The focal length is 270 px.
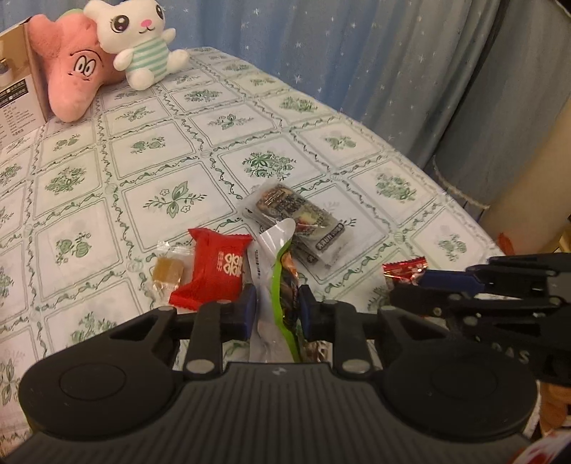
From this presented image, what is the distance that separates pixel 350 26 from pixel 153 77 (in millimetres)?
638

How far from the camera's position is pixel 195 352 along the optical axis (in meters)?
0.066

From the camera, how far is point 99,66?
0.949ft

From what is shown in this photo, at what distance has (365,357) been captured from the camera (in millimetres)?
63

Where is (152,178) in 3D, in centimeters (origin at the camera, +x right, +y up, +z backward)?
(-11.9, 4.4, -22.9)

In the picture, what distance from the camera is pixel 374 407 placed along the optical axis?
45mm

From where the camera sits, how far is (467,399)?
39mm

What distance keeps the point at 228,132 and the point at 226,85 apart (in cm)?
14.0

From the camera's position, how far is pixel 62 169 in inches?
8.67

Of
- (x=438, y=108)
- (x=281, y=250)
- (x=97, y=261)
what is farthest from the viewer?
(x=438, y=108)

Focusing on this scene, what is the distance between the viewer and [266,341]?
0.128 meters

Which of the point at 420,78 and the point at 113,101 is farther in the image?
the point at 420,78

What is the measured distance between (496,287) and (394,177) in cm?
17.6

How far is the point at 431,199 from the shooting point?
0.268 meters

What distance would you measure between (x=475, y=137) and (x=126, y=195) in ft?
3.696

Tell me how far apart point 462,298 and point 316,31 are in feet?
2.508

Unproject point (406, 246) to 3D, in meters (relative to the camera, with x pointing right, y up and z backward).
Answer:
(0.116, -0.019, -0.221)

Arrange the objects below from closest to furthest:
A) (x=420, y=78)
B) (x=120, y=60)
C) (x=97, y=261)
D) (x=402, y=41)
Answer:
(x=97, y=261), (x=120, y=60), (x=402, y=41), (x=420, y=78)

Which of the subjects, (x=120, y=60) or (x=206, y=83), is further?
(x=206, y=83)

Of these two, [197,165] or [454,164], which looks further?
[454,164]

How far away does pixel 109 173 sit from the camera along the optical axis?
22.4cm

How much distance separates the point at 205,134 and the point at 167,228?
131 mm

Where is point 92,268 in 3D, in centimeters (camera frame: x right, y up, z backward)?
(-14.2, -3.3, -16.6)
